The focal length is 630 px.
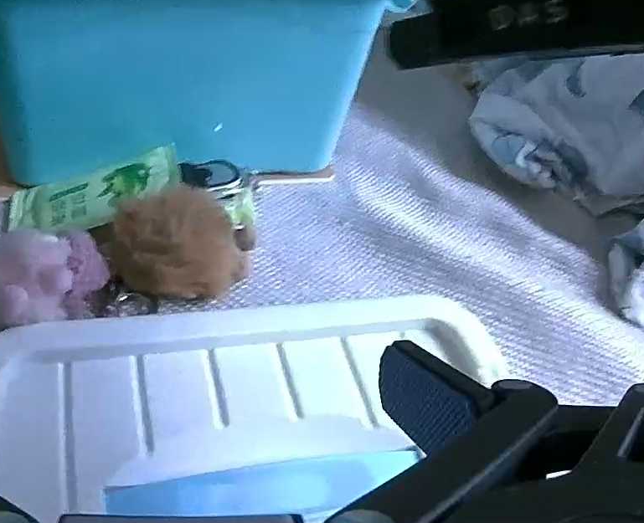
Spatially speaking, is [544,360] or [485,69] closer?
[544,360]

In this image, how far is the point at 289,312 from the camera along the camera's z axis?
11.96 inches

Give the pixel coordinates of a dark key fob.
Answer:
(217, 176)

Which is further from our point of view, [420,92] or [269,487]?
[420,92]

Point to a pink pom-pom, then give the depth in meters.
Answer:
(43, 272), 0.251 meters

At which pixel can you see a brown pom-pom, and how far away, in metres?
(183, 247), 0.292 metres

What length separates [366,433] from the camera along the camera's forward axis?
26.9cm

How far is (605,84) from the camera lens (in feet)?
1.390

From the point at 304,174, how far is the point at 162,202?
14.0cm

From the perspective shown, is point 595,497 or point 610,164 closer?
point 595,497

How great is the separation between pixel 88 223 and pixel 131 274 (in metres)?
0.042

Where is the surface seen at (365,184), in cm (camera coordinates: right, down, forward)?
(3.0, -5.2, 42.7)

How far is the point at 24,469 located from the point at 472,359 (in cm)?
21.2

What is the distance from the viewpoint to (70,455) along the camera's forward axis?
0.229m

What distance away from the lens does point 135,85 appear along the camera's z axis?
31.5cm

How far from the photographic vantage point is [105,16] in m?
0.275

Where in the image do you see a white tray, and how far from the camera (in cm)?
(241, 371), 27.7 cm

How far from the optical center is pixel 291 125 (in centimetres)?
37.8

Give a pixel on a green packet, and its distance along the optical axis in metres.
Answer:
(92,193), 0.329 metres

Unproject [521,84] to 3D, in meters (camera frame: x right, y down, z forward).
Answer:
(0.169, -0.138, 0.485)

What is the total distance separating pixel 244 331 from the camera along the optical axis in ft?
0.942

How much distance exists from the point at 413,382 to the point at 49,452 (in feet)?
0.547
